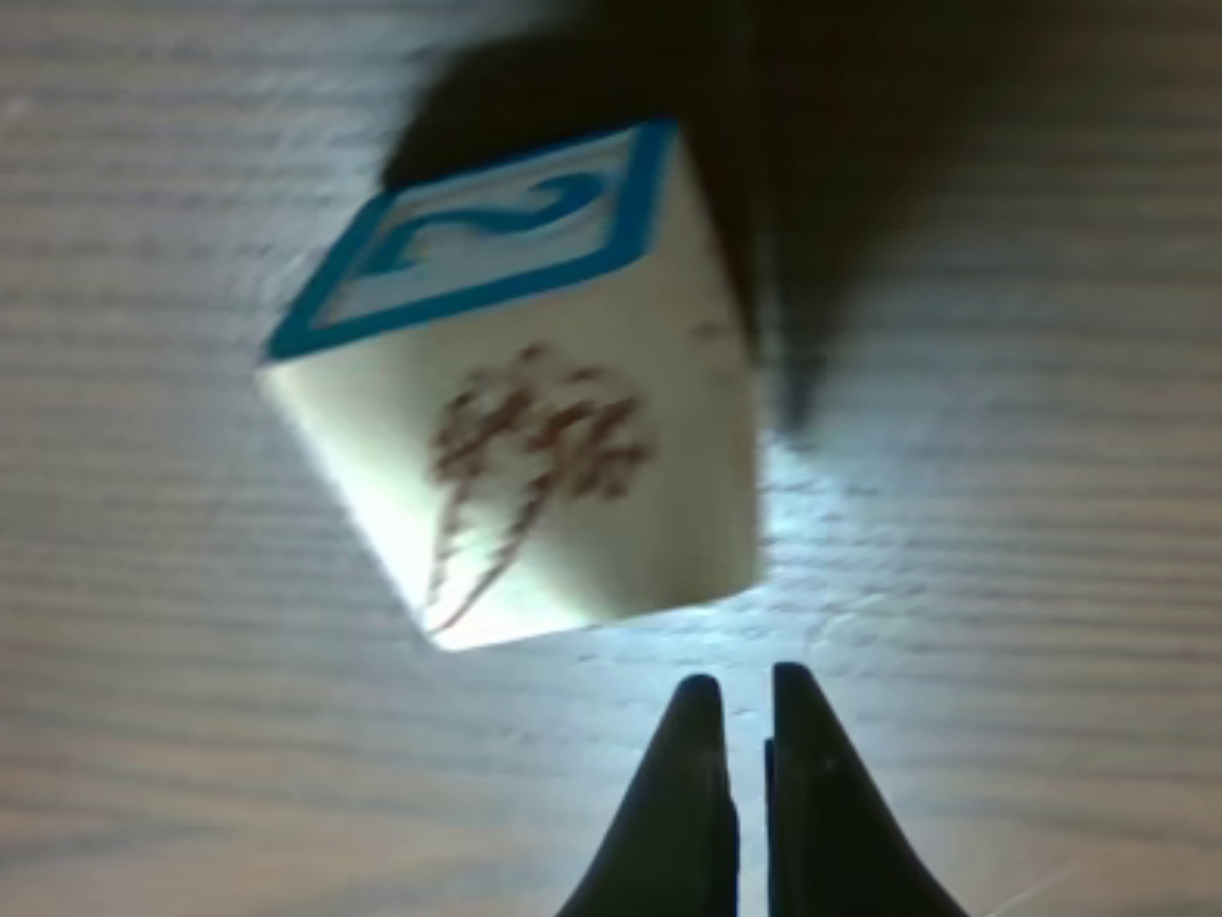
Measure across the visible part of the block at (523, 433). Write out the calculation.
Physical size ~ 4.0 cm
Endpoints: (454, 177), (576, 627)
Size in pixels = sqrt((576 - 454)**2 + (627 - 177)**2) = 466 px
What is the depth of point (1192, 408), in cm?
10.5
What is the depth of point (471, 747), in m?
0.14
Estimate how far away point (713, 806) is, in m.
0.07
